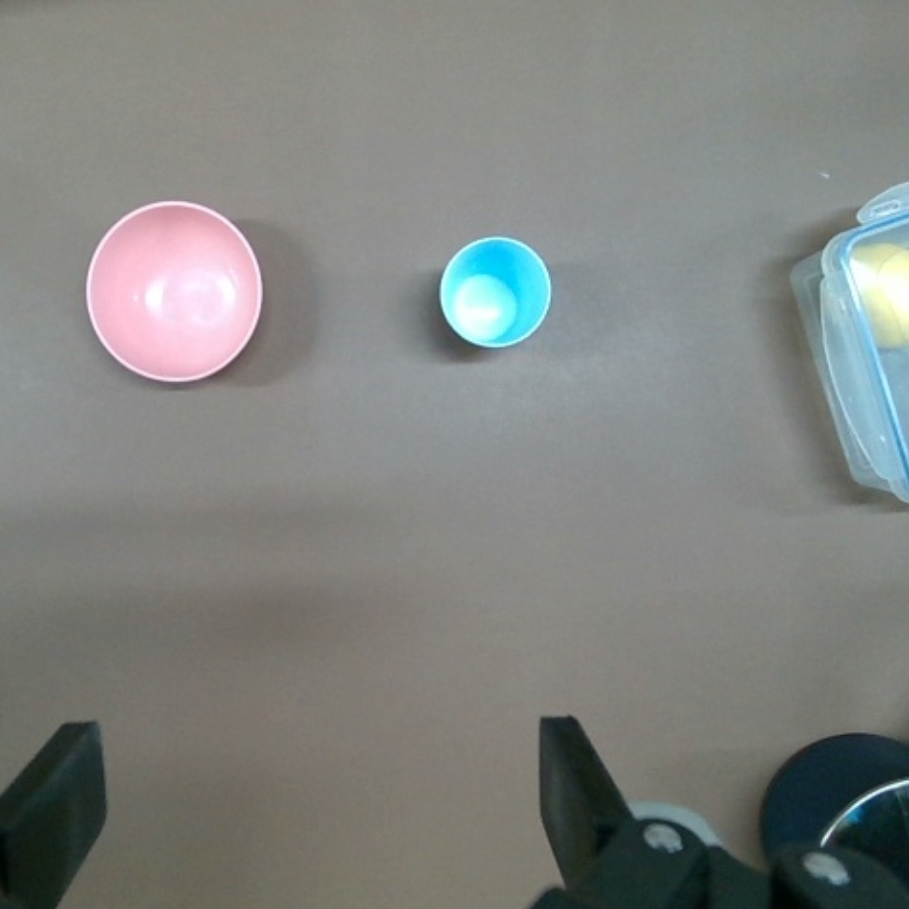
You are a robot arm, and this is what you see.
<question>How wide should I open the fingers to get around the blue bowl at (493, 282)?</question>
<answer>roughly 8 cm</answer>
